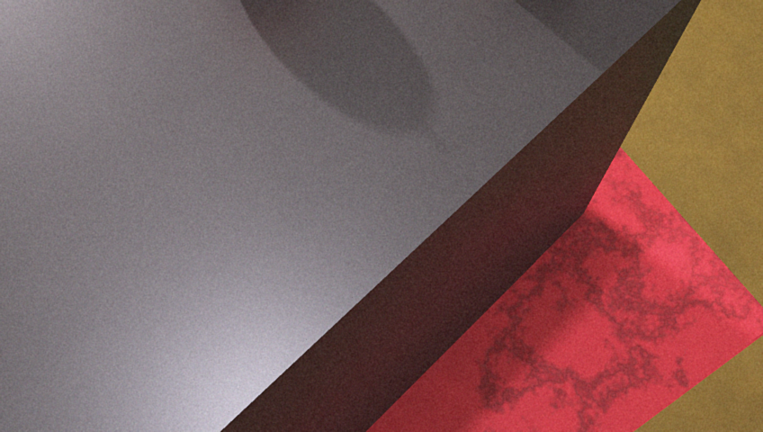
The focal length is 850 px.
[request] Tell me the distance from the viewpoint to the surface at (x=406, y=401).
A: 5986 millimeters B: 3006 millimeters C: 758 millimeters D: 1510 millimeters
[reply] C
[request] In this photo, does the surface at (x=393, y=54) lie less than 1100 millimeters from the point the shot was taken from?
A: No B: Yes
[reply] B
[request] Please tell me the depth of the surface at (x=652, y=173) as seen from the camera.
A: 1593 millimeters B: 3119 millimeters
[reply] A
